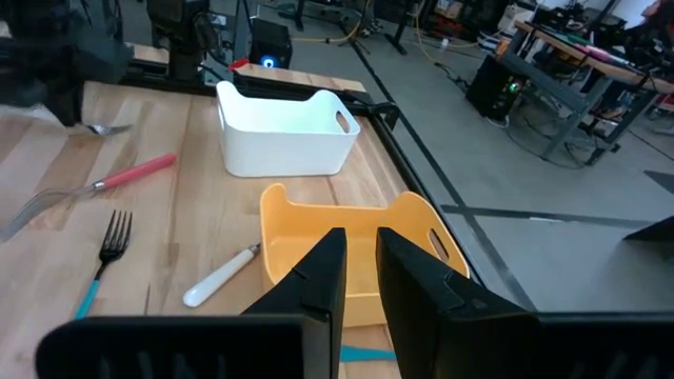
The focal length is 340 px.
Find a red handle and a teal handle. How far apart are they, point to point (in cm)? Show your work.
Red handle: pixel (141, 170), depth ≈ 42.2 cm
Teal handle: pixel (85, 305), depth ≈ 29.3 cm
Offset in the image plane ≈ 12.6 cm
Depth offset = 42.2 - 29.3 = 12.9 cm
Straight-line distance = √(offset in the image plane² + depth offset²) = √(12.6² + 12.9²) = 18.0 cm
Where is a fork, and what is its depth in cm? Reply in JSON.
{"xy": [116, 241], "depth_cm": 34.8}
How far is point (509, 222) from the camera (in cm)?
208.9
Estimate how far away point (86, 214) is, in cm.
36.6
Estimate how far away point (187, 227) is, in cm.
38.8
